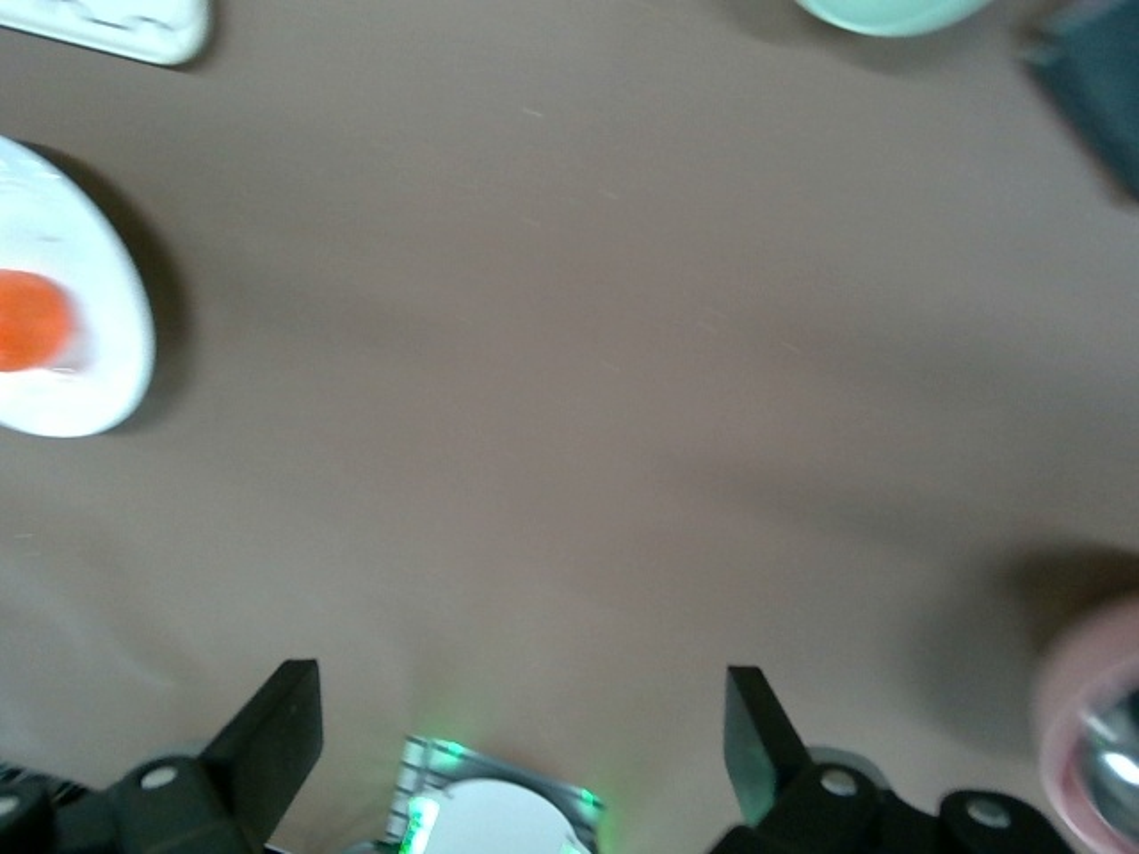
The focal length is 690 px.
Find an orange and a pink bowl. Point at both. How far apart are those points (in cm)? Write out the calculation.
Orange: pixel (34, 321), depth ~ 48.5 cm
Pink bowl: pixel (1091, 705), depth ~ 41.6 cm
Difference across the image ~ 74.1 cm
Depth difference = 48.5 - 41.6 = 6.9 cm
Total distance = sqrt(difference across the image**2 + depth difference**2) = sqrt(74.1**2 + 6.9**2) = 74.4 cm
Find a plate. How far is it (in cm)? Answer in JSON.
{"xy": [79, 383], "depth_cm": 53.4}
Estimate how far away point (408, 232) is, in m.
0.452
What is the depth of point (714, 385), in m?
0.457
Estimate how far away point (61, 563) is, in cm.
64.2
